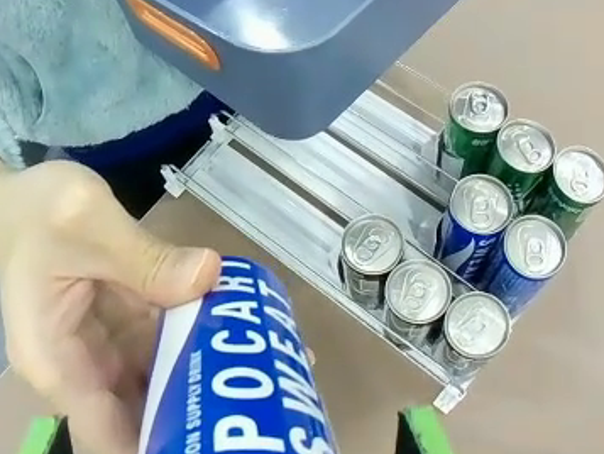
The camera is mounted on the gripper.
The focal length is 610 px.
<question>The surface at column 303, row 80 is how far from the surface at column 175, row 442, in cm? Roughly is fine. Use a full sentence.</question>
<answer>The surface at column 175, row 442 and the surface at column 303, row 80 sit about 24 centimeters from each other.</answer>
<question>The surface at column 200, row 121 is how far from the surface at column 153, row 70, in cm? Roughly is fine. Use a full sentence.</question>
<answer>The surface at column 153, row 70 and the surface at column 200, row 121 sit about 16 centimeters from each other.</answer>
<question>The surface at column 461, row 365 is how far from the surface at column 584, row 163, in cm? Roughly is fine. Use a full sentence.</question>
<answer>The surface at column 584, row 163 and the surface at column 461, row 365 sit about 20 centimeters from each other.</answer>
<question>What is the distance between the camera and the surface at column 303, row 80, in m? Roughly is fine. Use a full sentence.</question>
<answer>The z-distance from the camera to the surface at column 303, row 80 is 0.32 meters.</answer>
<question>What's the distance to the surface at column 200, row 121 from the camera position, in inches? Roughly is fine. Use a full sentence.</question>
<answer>Measured from the camera, the surface at column 200, row 121 is 30 inches away.</answer>
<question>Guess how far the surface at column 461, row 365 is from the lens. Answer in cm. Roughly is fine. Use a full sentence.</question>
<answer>The distance from the camera to the surface at column 461, row 365 is 48 centimeters.</answer>
